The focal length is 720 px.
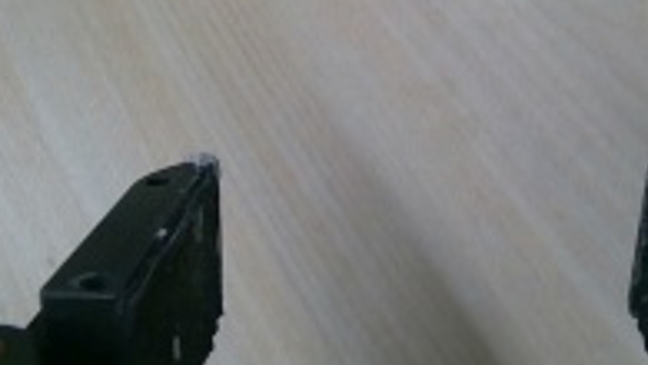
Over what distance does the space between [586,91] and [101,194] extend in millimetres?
111

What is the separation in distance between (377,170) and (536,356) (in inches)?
2.01

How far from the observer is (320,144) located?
0.534 feet

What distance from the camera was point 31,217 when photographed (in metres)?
0.167

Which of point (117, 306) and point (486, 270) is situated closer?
point (117, 306)

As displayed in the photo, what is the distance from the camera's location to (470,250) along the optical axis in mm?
153

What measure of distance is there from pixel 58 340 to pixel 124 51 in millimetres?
118

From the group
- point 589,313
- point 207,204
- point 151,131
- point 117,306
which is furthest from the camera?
point 151,131

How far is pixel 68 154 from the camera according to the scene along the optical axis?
17.0 centimetres

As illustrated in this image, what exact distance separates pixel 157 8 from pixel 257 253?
6.6cm

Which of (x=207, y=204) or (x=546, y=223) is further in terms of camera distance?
(x=546, y=223)

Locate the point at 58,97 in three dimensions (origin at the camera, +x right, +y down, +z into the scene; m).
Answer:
(-0.063, -0.020, 0.174)

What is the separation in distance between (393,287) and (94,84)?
8.5 cm

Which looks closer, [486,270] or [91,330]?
[91,330]

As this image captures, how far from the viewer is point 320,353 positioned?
0.151 meters

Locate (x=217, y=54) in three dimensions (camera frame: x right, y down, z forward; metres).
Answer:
(-0.025, -0.030, 0.172)

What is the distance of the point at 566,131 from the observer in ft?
0.512

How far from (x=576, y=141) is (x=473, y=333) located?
0.156 feet

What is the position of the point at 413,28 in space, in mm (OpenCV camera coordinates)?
(21, -36, 167)

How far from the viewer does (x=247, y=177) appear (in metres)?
0.163

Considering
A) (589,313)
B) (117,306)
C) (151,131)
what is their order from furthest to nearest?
(151,131), (589,313), (117,306)

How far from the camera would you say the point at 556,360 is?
0.476 feet

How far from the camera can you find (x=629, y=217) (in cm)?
15.0
